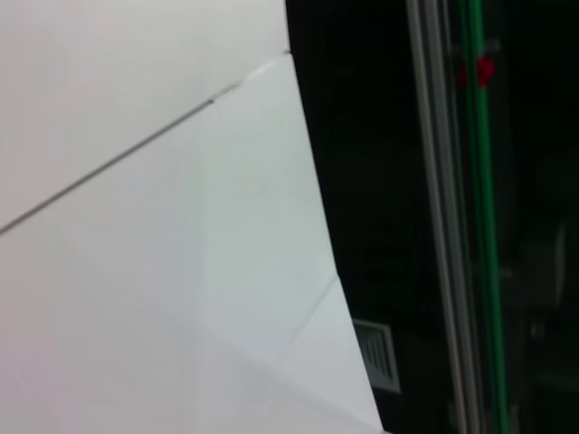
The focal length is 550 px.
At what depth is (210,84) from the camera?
0.681 metres

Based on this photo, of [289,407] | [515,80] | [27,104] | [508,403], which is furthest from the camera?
[508,403]

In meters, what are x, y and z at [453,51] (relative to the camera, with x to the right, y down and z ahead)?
(0.736, -0.732, 2.405)

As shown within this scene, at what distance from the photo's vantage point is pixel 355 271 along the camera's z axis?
11.541 ft

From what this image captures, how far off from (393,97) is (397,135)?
200 mm

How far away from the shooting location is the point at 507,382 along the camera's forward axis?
3369mm

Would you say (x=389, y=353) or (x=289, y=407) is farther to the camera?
(x=389, y=353)

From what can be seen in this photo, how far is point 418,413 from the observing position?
3.928 metres

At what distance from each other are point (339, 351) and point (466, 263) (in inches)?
79.09

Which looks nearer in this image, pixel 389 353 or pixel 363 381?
pixel 363 381

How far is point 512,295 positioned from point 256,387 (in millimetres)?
2618

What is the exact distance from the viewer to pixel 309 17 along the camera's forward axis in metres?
2.834

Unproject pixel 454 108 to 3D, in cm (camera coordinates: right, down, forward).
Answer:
(77.1, -50.6, 250.2)

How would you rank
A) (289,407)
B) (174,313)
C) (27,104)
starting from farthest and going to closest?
(289,407) → (174,313) → (27,104)

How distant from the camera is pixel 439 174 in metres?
2.638

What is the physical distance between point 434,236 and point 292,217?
6.805 feet

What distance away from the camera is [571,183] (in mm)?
2816

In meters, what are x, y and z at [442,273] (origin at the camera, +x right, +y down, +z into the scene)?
(0.826, 0.279, 2.871)

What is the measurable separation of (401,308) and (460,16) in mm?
1829

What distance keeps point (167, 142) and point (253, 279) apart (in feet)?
0.836

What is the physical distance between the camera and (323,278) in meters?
0.982

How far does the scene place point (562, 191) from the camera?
2.856 meters

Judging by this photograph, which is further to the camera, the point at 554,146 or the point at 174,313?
the point at 554,146
